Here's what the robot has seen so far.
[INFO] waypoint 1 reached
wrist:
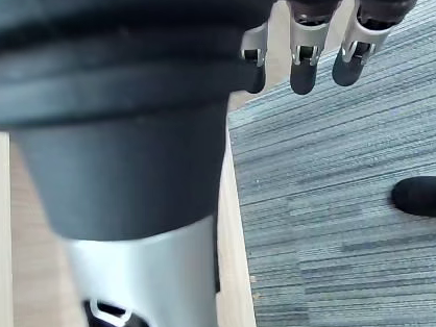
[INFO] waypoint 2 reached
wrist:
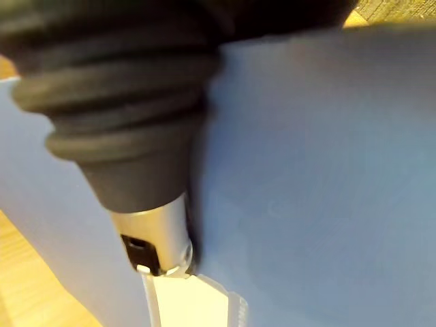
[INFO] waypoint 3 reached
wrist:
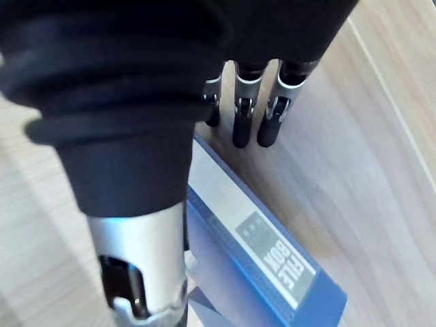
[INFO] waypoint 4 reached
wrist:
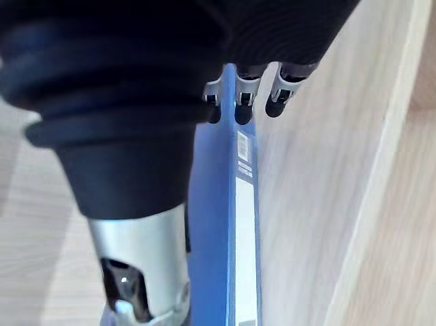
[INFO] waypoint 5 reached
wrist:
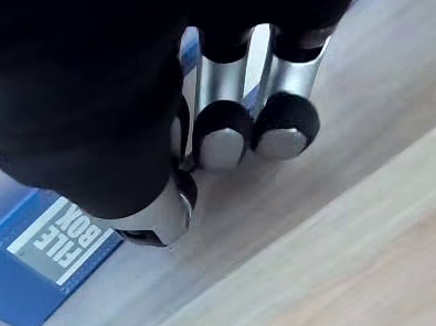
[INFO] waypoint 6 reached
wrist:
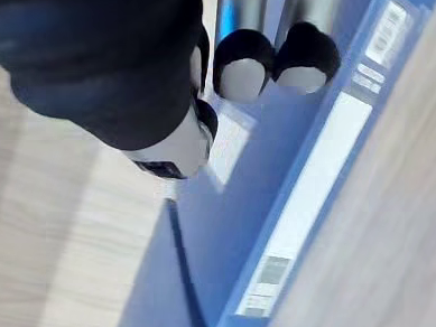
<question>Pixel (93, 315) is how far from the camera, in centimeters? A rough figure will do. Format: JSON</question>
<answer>{"value_cm": 46}</answer>
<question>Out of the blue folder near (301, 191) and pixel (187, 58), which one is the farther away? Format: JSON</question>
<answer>{"value": "blue folder near (301, 191)"}</answer>
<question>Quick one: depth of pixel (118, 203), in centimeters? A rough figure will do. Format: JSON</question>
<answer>{"value_cm": 42}</answer>
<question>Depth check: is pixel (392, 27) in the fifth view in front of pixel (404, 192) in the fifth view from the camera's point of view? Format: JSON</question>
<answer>{"value": false}</answer>
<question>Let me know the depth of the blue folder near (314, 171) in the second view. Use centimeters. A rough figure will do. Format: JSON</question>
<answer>{"value_cm": 8}</answer>
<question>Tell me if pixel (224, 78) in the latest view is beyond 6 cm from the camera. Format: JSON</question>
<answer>{"value": true}</answer>
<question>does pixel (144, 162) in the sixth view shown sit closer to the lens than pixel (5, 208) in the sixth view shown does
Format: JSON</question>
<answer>{"value": true}</answer>
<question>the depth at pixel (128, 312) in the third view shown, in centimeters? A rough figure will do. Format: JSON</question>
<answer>{"value_cm": 6}</answer>
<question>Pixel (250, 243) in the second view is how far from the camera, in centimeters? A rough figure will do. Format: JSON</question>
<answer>{"value_cm": 10}</answer>
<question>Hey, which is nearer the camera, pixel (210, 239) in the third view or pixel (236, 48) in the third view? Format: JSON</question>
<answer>{"value": "pixel (236, 48) in the third view"}</answer>
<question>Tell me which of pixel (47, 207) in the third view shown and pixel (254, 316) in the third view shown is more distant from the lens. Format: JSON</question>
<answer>{"value": "pixel (47, 207) in the third view shown"}</answer>
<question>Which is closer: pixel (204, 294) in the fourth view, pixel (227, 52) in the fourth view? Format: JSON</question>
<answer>{"value": "pixel (227, 52) in the fourth view"}</answer>
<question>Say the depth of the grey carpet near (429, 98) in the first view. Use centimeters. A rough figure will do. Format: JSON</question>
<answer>{"value_cm": 52}</answer>
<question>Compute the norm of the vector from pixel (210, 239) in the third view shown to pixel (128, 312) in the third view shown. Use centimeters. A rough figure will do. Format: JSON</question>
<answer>{"value_cm": 5}</answer>
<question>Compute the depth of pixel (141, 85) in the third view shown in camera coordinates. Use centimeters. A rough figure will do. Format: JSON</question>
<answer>{"value_cm": 5}</answer>
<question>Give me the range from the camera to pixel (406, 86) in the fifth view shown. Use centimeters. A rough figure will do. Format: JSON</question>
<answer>{"value_cm": 13}</answer>
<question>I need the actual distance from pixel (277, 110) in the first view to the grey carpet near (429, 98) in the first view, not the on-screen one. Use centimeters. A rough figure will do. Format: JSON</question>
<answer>{"value_cm": 30}</answer>
